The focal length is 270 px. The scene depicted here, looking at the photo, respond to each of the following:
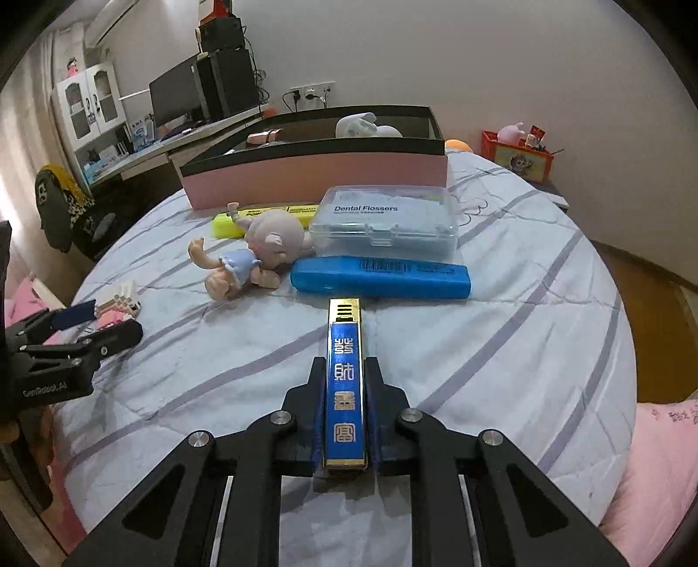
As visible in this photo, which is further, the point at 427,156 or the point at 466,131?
the point at 466,131

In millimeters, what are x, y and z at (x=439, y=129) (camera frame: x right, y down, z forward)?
(89, -157, 203)

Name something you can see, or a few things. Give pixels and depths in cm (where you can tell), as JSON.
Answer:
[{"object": "glossy blue bar", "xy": [346, 362], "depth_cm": 10.6}, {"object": "clear floss box", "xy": [386, 224]}, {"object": "smooth vinyl doll", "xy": [257, 253], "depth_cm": 16.1}, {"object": "blue oblong case", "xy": [379, 279], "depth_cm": 14.2}]

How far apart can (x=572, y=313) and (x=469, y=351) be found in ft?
0.265

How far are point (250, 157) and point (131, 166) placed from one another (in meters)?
1.485

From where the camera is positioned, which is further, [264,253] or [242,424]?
[264,253]

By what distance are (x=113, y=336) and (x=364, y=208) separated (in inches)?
6.99

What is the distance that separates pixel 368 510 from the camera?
77 millimetres

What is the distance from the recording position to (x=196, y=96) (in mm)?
1015

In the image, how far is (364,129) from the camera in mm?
241

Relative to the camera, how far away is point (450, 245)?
14.1 cm

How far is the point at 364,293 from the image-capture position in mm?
147

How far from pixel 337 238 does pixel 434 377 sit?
0.304ft

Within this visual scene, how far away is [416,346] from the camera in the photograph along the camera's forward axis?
0.124m

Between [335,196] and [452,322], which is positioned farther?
[335,196]

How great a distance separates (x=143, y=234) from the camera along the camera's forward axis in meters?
0.255

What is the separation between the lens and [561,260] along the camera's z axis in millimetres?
149

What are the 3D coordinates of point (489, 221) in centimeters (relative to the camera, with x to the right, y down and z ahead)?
(11.7, -6.2, 18.7)
